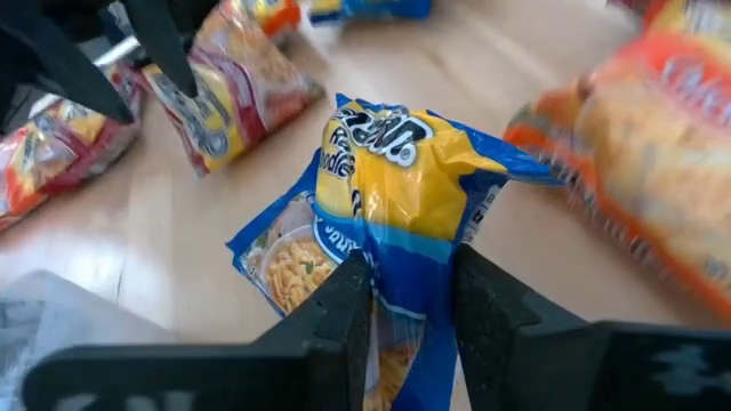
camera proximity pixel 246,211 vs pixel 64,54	pixel 64,54
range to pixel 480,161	3.6in
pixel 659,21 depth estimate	6.0in
